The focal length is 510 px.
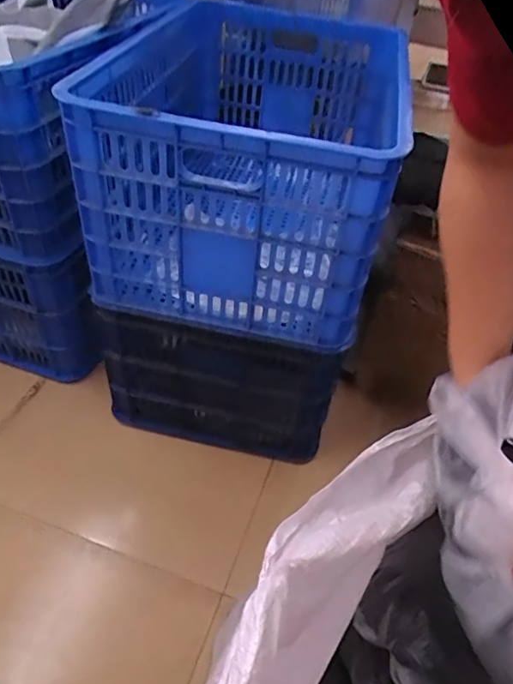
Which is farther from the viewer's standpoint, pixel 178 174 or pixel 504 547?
pixel 178 174

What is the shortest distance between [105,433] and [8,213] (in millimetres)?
459

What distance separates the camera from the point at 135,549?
102.5cm

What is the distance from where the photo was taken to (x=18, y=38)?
0.757 m

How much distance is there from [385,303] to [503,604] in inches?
24.59

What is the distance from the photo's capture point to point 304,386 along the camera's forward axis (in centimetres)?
79.1

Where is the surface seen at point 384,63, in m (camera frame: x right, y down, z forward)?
(0.249, -0.543, 0.981)

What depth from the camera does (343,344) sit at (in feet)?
2.438

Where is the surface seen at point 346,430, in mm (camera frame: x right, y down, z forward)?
(189, 187, 1084)

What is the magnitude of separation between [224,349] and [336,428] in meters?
0.382

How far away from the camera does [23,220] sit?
2.564 ft

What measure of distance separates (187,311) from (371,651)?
1.584 feet

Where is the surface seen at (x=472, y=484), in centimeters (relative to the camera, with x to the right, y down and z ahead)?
(15.8, 10.5, 37.7)

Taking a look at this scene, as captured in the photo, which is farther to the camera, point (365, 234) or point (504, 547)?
point (365, 234)

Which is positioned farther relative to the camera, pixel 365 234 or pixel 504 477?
pixel 365 234

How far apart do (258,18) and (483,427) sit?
97.0cm

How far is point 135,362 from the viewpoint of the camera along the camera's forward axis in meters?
0.845

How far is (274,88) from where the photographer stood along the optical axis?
1.068 metres

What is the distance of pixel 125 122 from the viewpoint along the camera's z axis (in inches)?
21.93

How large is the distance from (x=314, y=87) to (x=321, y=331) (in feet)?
1.967

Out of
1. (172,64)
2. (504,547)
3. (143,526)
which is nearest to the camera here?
(504,547)

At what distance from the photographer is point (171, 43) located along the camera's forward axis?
89.4cm

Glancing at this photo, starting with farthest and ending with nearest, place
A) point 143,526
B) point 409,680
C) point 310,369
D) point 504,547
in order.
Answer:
point 143,526 > point 310,369 > point 409,680 > point 504,547
